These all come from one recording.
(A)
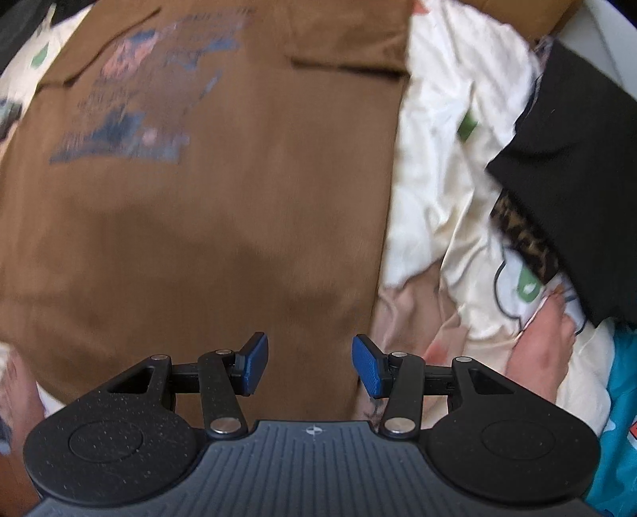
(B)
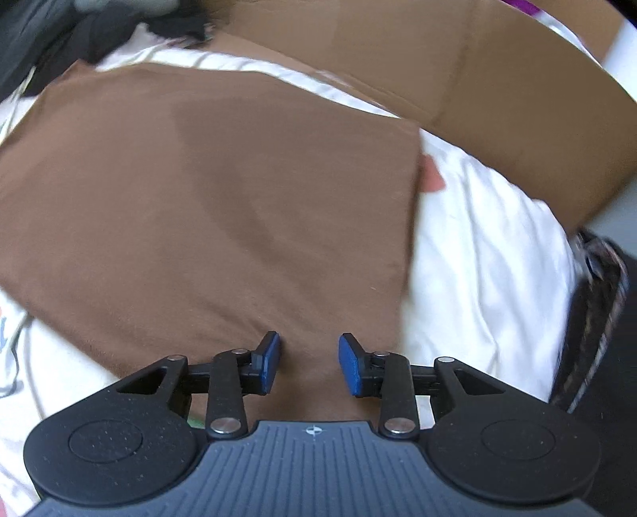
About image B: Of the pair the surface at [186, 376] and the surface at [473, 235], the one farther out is the surface at [473, 235].
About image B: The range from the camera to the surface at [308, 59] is 0.39 metres.
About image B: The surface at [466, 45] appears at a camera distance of 0.23 metres.
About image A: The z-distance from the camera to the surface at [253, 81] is 0.19 metres.
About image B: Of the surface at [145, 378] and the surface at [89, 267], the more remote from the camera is the surface at [89, 267].
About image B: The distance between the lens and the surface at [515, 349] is 0.20 metres.
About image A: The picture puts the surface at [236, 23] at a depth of 0.19 metres.
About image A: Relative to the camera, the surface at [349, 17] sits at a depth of 0.23 metres.
